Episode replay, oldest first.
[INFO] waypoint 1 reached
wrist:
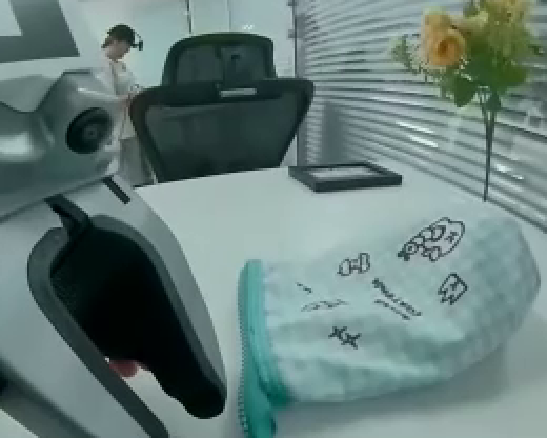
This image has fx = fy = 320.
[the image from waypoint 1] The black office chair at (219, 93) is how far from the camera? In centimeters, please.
around 88.5 centimeters
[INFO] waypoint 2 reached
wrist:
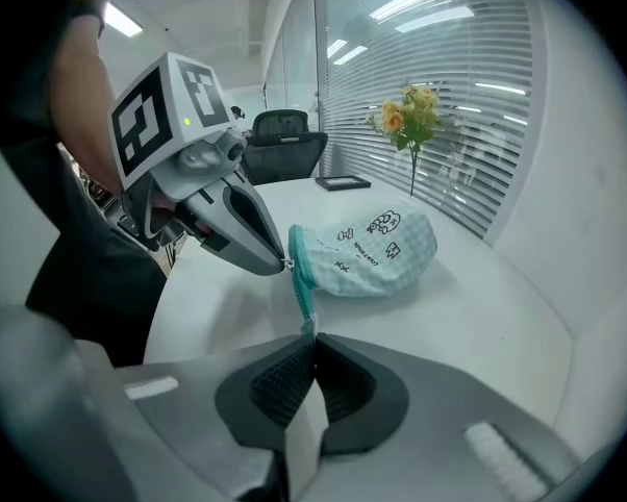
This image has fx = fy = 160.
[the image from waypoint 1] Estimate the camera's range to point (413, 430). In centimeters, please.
around 12.8 centimeters
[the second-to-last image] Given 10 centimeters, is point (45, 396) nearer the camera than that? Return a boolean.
true
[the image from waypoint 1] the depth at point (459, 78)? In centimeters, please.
around 36.0 centimeters
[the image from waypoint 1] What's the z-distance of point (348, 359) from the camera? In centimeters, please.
around 15.3 centimeters
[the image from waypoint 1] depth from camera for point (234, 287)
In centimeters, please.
around 25.6 centimeters
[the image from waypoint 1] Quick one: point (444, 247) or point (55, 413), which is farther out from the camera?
point (444, 247)
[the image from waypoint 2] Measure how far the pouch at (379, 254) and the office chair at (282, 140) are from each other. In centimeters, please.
around 84.5 centimeters
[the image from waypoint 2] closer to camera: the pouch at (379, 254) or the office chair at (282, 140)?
the pouch
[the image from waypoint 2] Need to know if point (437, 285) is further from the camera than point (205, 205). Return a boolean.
true
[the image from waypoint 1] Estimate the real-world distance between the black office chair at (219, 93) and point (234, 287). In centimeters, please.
around 75.3 centimeters
